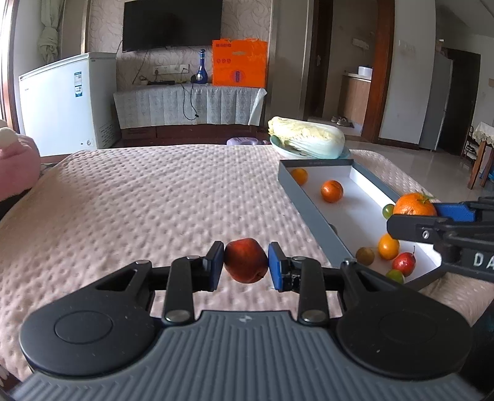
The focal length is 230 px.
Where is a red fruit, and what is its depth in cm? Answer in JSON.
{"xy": [246, 261], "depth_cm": 13.4}
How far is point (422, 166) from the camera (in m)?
2.064
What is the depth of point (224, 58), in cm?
150.8
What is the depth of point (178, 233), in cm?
29.5
